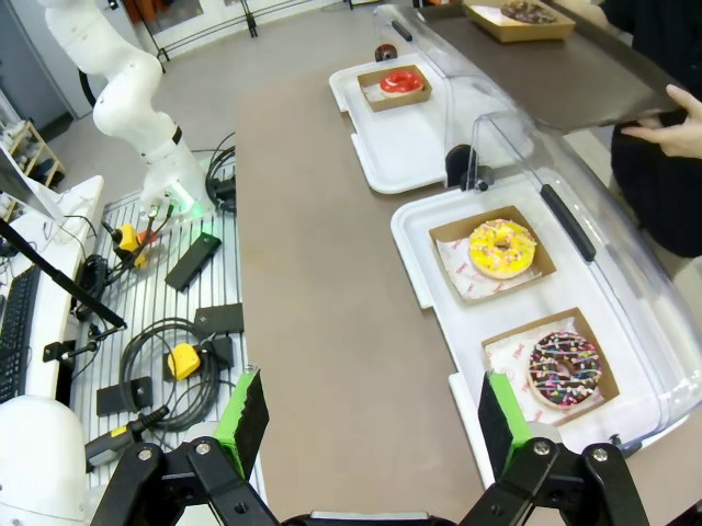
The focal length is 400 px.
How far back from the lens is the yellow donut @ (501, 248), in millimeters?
Around 527 mm

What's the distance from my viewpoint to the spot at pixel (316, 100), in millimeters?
Around 878 mm

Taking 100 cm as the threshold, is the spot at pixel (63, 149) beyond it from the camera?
Yes

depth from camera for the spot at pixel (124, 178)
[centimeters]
Around 243.9 cm

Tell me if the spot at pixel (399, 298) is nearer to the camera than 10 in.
No

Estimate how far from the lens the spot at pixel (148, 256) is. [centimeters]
Around 90.0 cm

